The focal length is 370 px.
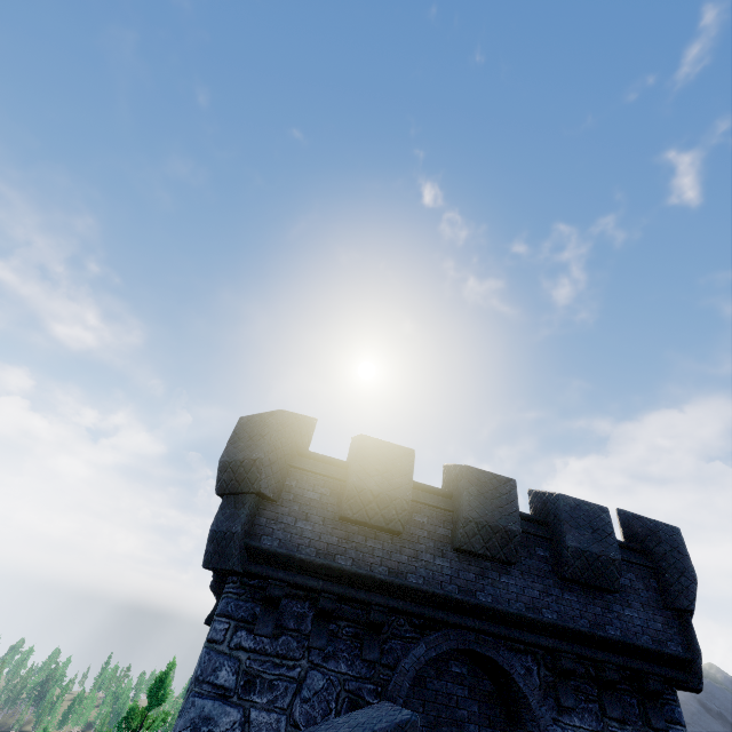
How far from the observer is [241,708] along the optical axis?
5.94m

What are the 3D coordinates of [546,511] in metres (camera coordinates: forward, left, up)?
(9.06, -4.46, -3.61)

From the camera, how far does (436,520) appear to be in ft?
26.7

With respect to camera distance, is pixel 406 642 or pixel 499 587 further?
pixel 499 587

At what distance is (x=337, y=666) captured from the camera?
658 cm

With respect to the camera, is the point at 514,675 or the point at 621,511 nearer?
the point at 514,675

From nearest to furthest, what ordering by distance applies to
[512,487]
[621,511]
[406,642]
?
[406,642] < [512,487] < [621,511]

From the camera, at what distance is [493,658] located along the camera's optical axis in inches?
285

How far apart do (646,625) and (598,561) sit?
1.67 m

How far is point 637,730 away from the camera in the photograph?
7.21 m

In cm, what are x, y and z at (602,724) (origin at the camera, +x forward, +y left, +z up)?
(711, -459, -697)

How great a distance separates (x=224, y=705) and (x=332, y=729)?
2351 mm

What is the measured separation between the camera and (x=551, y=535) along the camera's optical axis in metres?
8.55

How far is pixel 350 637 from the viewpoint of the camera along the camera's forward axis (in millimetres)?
6871

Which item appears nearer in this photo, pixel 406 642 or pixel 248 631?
pixel 248 631

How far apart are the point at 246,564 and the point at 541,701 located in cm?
622

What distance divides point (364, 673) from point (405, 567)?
1.86 metres

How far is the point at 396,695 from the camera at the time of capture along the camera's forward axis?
649cm

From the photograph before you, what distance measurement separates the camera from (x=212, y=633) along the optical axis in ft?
21.5

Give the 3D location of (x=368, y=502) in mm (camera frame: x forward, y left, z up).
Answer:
(7551, -59, -2820)

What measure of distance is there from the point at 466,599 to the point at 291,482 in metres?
4.23

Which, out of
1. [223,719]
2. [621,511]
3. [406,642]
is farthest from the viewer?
[621,511]

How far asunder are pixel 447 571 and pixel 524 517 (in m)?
2.50
